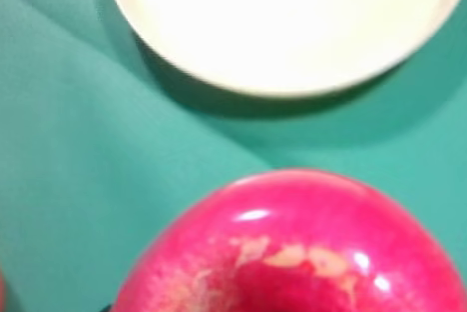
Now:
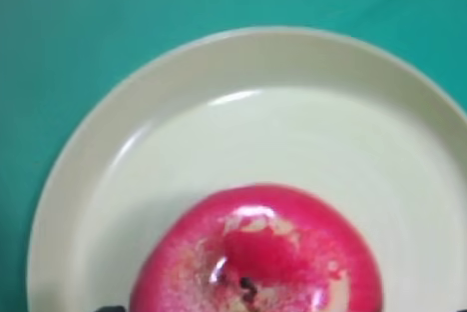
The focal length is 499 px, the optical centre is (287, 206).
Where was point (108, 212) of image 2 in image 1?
out of view
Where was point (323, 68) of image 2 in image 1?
out of view
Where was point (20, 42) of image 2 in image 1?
out of view
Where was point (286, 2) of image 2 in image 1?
out of view
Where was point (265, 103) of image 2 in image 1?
out of view
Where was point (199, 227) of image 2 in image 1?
moved
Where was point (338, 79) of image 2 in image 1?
out of view
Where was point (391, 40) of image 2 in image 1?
out of view
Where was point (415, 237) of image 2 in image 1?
out of view
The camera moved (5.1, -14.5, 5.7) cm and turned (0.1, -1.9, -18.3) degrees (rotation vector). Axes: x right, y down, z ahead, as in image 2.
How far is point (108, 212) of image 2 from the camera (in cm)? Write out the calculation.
In image 1: out of view, so can't triangulate
Depth by eye ≈ 20.3 cm
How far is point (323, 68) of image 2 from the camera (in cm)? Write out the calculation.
In image 1: out of view, so can't triangulate
Depth by eye ≈ 21.3 cm
